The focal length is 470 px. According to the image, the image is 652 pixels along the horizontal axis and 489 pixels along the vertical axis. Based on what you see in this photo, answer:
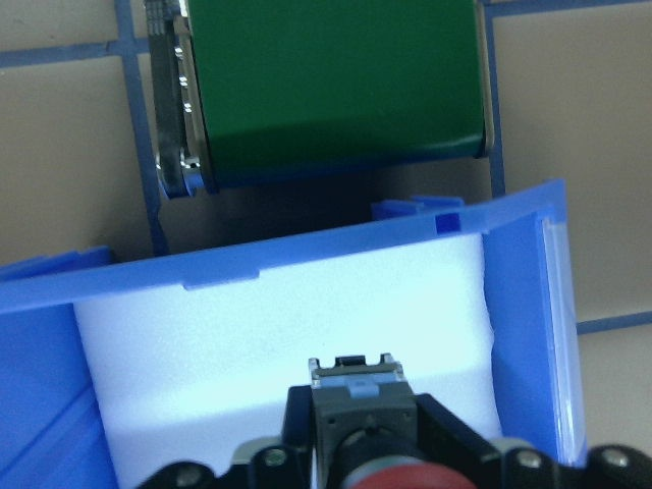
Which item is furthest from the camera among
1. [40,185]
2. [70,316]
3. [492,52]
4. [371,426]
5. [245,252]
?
[492,52]

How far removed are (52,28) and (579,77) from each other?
1.166 ft

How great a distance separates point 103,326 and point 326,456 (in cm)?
22.5

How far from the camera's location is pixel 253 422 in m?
0.306

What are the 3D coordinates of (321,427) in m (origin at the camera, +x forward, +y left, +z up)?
(0.134, 0.002, -0.052)

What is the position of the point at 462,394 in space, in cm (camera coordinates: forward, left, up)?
(31.8, -9.0, -10.1)

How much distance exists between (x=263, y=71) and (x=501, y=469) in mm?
209

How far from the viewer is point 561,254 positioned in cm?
27.8

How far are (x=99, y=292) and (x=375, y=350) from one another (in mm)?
180

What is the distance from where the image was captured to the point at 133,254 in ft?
1.041

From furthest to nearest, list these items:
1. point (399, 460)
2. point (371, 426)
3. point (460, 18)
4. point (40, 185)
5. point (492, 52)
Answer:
1. point (492, 52)
2. point (40, 185)
3. point (460, 18)
4. point (371, 426)
5. point (399, 460)

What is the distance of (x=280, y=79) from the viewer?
0.805ft

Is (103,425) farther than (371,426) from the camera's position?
Yes

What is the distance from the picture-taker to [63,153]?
1.007 ft

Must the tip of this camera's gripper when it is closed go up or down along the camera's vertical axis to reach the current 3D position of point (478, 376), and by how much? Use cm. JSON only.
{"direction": "down", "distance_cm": 3.1}

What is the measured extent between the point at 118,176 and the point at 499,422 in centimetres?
30.4

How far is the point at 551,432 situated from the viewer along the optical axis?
0.281 m

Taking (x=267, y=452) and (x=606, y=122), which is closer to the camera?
(x=267, y=452)

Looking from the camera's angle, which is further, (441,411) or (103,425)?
(103,425)

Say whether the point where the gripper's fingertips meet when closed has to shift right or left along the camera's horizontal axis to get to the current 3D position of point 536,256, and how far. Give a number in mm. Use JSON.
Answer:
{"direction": "right", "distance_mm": 107}

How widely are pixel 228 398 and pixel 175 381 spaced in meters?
0.035

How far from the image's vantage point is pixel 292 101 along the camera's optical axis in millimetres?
248

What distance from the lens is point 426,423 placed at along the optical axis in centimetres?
13.8

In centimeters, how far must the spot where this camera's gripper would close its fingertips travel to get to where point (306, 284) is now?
14.6

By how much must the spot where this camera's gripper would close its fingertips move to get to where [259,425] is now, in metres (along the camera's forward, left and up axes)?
(0.146, 0.056, -0.059)

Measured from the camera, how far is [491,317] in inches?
12.32

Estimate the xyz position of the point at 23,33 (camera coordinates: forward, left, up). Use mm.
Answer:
(297, 192, 134)
